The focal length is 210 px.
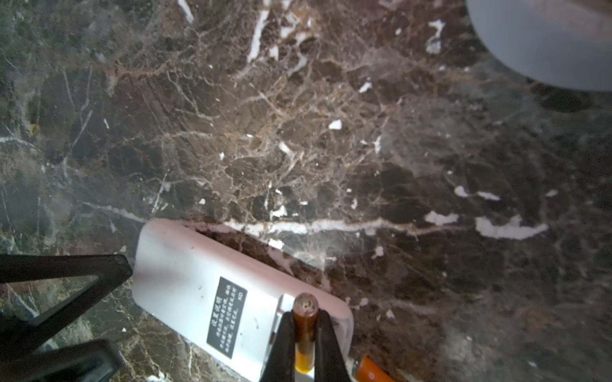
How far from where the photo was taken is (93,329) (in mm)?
192

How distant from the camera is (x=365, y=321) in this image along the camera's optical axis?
0.338ft

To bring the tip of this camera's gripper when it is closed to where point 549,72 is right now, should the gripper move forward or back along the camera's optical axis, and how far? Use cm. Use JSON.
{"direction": "back", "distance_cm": 2.2}

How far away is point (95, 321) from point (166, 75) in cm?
20.8

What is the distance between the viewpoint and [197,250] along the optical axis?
0.388 feet

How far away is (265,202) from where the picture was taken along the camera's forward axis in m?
0.121

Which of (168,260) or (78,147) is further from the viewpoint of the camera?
(78,147)

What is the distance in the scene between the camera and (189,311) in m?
0.121

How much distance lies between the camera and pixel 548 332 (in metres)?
0.079

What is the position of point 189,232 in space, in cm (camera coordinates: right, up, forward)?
(-6.7, -1.9, 12.6)

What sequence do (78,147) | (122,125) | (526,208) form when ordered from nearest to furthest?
(526,208), (122,125), (78,147)

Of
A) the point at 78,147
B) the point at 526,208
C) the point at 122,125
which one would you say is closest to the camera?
the point at 526,208

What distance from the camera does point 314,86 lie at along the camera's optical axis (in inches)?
4.26

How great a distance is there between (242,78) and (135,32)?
0.345 ft

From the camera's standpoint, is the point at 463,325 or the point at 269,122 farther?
the point at 269,122

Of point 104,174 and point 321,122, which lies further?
point 104,174

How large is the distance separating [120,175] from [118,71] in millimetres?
75

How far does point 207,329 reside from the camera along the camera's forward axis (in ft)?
0.381

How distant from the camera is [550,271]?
7.8cm

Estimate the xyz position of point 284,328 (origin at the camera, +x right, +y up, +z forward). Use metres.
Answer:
(-0.007, -0.044, 0.077)

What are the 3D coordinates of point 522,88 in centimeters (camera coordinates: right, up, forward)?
(8.1, 3.8, 7.9)

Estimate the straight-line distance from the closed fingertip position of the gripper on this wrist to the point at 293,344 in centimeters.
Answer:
2.2

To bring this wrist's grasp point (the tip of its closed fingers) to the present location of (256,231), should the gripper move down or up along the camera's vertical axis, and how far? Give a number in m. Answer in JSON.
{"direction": "up", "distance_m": 0.032}

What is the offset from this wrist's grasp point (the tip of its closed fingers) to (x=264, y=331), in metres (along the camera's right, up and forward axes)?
(-0.018, -0.009, 0.008)

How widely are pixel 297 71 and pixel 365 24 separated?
0.036m

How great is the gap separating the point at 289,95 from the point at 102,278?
14.8 centimetres

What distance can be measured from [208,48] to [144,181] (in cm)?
9.9
